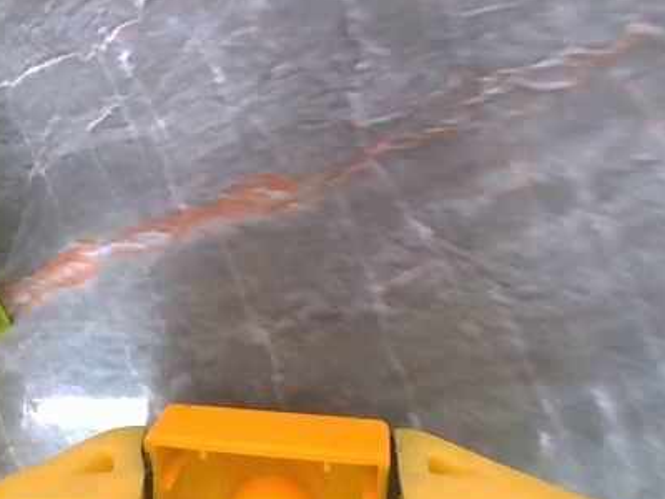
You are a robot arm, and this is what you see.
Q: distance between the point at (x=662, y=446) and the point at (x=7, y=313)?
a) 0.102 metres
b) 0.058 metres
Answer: a
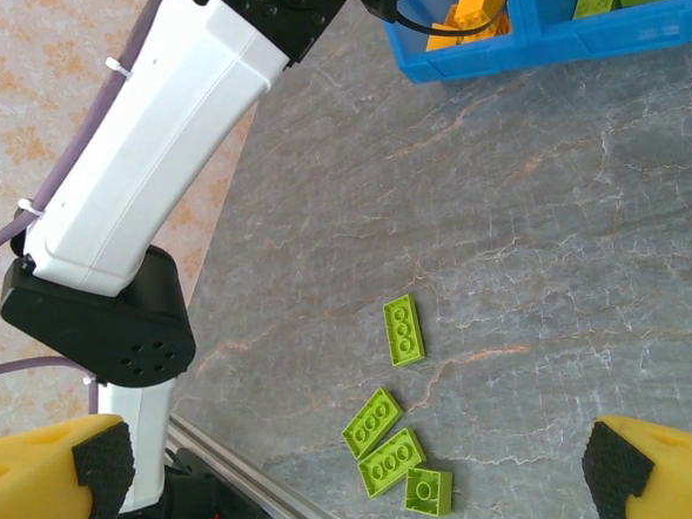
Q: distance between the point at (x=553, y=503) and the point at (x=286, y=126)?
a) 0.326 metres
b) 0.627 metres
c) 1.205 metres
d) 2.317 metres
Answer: b
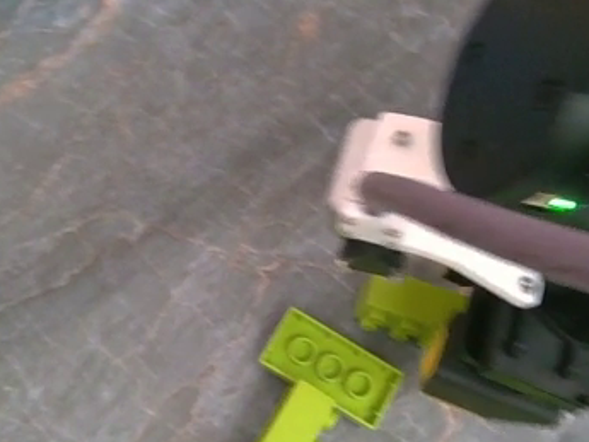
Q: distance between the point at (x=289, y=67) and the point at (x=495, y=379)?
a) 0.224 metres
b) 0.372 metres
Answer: a
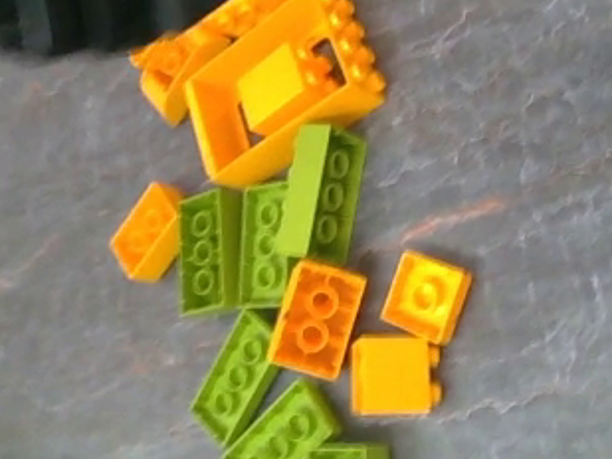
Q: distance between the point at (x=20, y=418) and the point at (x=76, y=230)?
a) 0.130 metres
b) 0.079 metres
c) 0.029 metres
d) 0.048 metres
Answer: a
